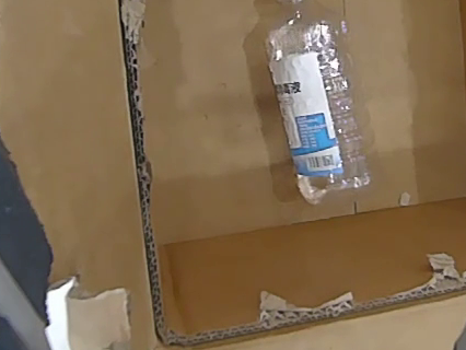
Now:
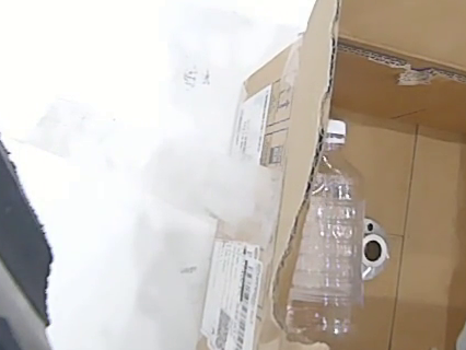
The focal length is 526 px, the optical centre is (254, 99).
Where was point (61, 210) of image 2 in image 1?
out of view
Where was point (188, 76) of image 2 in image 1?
out of view
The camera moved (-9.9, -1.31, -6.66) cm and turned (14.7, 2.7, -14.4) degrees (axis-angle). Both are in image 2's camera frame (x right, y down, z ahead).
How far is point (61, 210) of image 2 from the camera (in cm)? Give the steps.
In image 1: out of view, so can't triangulate
Depth: about 42.4 cm
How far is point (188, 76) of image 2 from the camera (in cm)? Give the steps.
In image 1: out of view, so can't triangulate
Depth: about 47.1 cm
